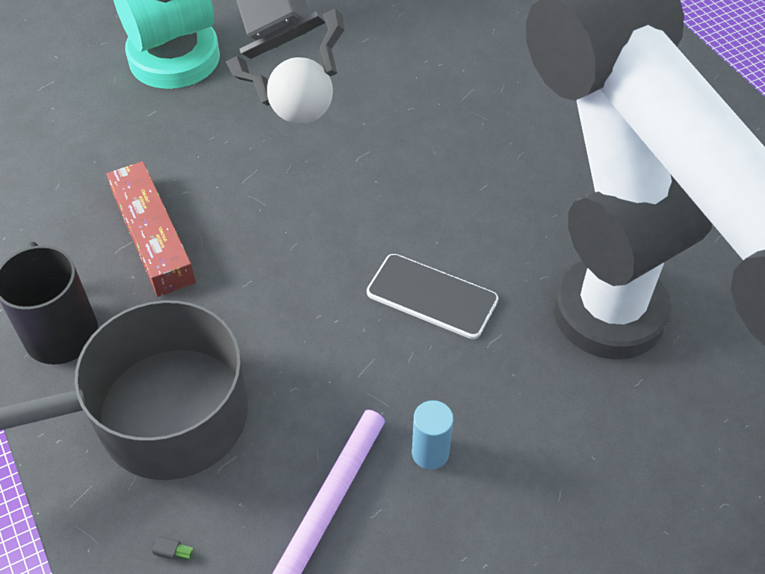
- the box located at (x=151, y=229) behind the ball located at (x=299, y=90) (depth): 0.229m
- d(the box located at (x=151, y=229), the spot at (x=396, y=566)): 0.507m
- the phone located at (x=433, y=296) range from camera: 1.173m
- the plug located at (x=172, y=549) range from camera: 0.979m
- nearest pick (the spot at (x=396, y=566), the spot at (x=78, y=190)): The spot at (x=396, y=566)
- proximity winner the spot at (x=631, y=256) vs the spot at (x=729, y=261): The spot at (x=631, y=256)
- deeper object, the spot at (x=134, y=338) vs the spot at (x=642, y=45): The spot at (x=134, y=338)
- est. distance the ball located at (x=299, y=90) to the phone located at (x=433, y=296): 0.325m
